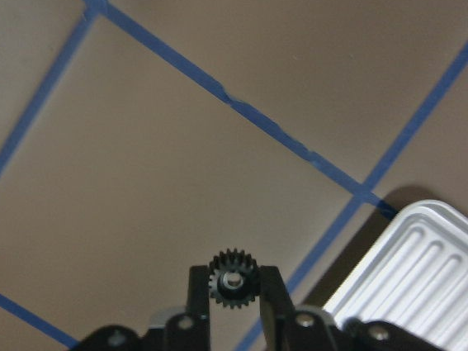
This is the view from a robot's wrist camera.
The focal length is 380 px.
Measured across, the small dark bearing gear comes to 1.9 cm.
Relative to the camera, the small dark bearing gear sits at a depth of 15.2 cm.
